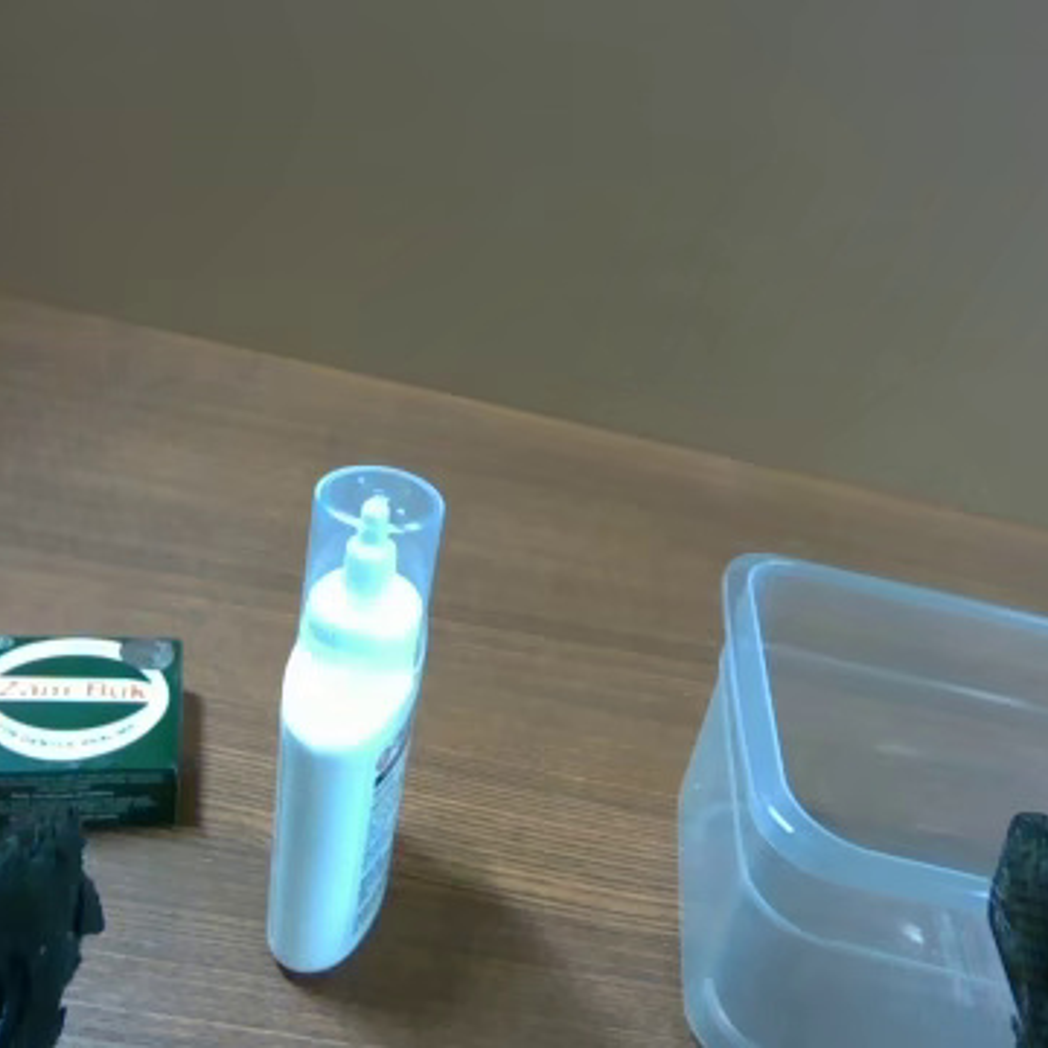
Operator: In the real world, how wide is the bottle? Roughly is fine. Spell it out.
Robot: Three centimetres.
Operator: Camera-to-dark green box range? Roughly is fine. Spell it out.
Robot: Twenty-eight centimetres.
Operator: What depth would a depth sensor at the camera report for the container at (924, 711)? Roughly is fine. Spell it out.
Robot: Thirty-three centimetres.
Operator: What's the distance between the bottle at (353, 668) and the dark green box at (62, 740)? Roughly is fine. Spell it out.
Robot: Twelve centimetres.
